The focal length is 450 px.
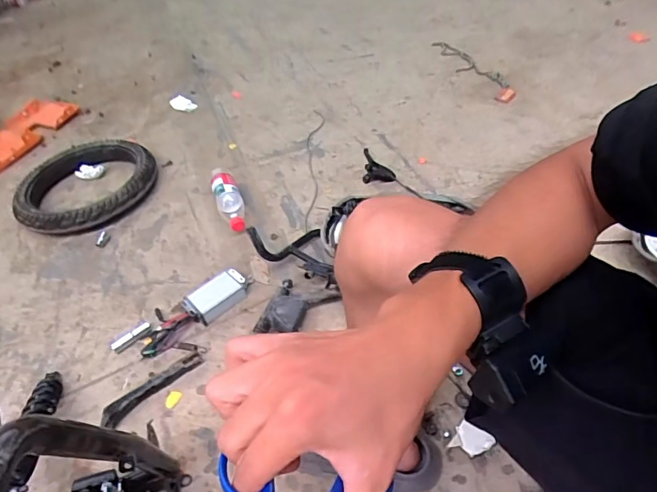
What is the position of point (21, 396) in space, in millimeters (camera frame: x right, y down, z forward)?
(-566, 278, 832)

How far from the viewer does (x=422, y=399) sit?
24.4cm

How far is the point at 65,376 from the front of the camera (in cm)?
86.3

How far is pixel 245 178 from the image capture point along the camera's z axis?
1198 millimetres

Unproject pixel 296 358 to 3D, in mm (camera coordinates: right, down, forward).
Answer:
(-18, 63, 253)

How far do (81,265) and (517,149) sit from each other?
1134mm

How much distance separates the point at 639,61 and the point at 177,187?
4.864ft

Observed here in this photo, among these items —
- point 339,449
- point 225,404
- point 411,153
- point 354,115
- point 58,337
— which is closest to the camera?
point 339,449

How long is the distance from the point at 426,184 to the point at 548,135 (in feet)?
1.306

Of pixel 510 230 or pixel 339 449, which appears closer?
pixel 339 449

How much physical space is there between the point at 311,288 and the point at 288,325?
0.436 ft

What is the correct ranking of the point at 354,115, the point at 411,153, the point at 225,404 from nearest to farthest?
1. the point at 225,404
2. the point at 411,153
3. the point at 354,115

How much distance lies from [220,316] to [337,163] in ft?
1.751

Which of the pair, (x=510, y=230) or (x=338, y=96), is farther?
(x=338, y=96)

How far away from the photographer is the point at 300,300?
88.7cm

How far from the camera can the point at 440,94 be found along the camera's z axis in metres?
1.412

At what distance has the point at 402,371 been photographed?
0.243m

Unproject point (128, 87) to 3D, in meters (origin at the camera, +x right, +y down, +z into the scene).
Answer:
(-0.683, -0.542, 1.534)

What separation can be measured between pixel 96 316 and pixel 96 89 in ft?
3.234

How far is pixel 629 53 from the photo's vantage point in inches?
56.93

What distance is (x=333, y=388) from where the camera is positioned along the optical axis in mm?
230

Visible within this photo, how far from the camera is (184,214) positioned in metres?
1.139

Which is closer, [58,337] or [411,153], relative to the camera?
[58,337]
